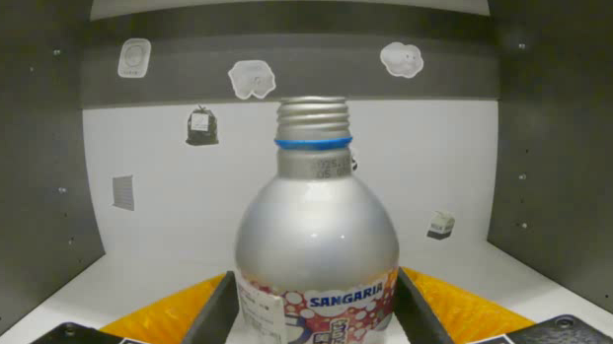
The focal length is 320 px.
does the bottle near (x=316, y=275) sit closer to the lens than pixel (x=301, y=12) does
Yep.
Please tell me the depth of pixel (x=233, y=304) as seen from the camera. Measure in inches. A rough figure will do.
Approximately 6 inches.
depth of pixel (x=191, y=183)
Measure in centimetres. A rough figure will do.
Approximately 32 centimetres.
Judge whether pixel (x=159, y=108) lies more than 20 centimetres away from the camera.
Yep.
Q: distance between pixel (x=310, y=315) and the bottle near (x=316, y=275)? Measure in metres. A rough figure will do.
Approximately 0.02 metres.
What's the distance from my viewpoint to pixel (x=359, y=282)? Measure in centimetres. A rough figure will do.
Approximately 10 centimetres.
